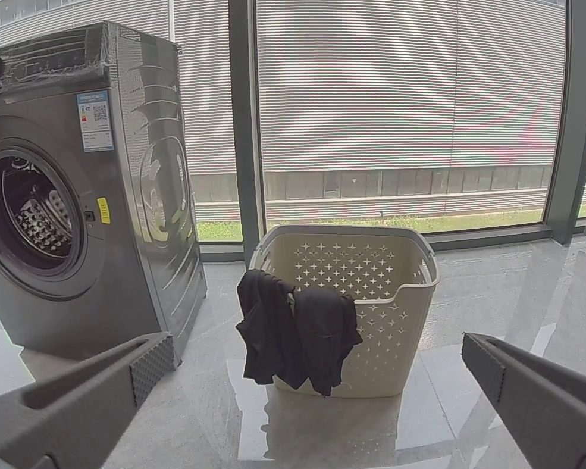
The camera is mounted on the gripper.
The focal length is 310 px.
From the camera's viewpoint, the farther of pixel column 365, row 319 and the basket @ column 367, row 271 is the basket @ column 367, row 271.
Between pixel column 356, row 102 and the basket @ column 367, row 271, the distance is 65.4 cm.
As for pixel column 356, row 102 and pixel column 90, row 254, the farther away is pixel column 356, row 102.
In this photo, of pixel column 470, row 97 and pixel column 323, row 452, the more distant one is pixel column 470, row 97.
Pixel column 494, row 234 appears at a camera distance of 130.1 cm.
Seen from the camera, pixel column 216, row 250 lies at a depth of 130.4 cm.
